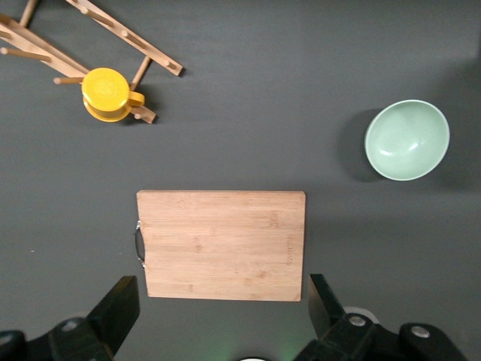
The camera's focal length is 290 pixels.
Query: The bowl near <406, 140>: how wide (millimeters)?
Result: 137 millimeters.
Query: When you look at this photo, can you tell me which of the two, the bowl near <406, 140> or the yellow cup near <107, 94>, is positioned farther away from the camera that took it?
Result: The bowl.
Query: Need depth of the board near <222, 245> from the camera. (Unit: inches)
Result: 23.4 inches.
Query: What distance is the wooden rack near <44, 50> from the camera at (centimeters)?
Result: 50.4 centimeters.
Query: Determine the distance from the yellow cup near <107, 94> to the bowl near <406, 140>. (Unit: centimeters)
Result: 51.4 centimeters.
